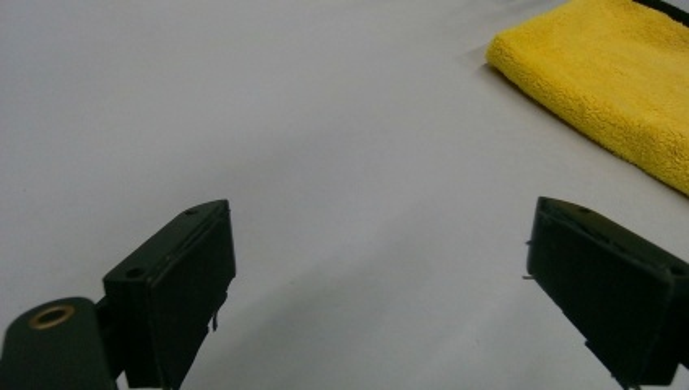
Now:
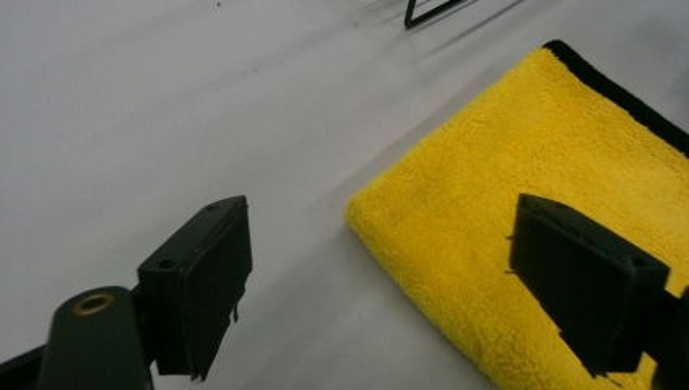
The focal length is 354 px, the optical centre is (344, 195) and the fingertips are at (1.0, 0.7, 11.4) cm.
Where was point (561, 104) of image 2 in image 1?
[618, 15]
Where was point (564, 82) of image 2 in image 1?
[620, 2]
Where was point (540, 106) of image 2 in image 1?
[603, 15]
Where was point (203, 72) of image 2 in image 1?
out of view
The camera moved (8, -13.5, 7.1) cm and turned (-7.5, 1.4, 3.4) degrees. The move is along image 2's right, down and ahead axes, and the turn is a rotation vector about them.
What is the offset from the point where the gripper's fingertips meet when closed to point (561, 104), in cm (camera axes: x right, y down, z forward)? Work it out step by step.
Same point in image 1: (618, 15)
Lens distortion: small
Corrected for the turn = (618, 15) rotated by (7.5, -1.4, -3.4) degrees = (613, -61)
Disparity in y = -61 - 104 = -165 px
Pixels from centre = -61 - 195 = -256 px
Depth = (focal length * move down - pixels from centre * move ahead) / disparity = (354 * (-13.5) - (-256) * 7.1) / (-165) = (-4779 - (-1817.6)) / (-165) = -2961.4 / (-165) = 17.9 cm
Right of the camera = (x - centre x) * depth / focal length = (561 - 344) * 17.9 / 354 = 11.0 cm
Down from the camera = (y - centre y) * depth / focal length = (104 - 195) * 17.9 / 354 = -4.6 cm
From the fingertips = (right, down, depth) - fingertips = (11.0, -4.6, 17.9) - (1.0, 0.7, 11.4) = (10.0, -5.3, 6.5) cm
Is that point where the fingertips would close? no
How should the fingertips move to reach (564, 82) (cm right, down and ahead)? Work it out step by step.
Same point in image 1: (620, 2)
Lens distortion: small
Corrected for the turn = (620, 2) rotated by (7.5, -1.4, -3.4) degrees = (616, -76)
Disparity in y = -76 - 82 = -158 px
Pixels from centre = -76 - 195 = -271 px
Depth = (focal length * move down - pixels from centre * move ahead) / disparity = (354 * (-13.5) - (-271) * 7.1) / (-158) = (-4779 - (-1924.1)) / (-158) = -2854.9 / (-158) = 18.1 cm
Right of the camera ≈ 11.4 cm
Down from the camera ≈ -5.9 cm
From the fingertips = (right, down, depth) - fingertips = (11.4, -5.9, 18.1) - (1.0, 0.7, 11.4) = (10.4, -6.6, 6.7) cm
Is that point where the fingertips would close? no
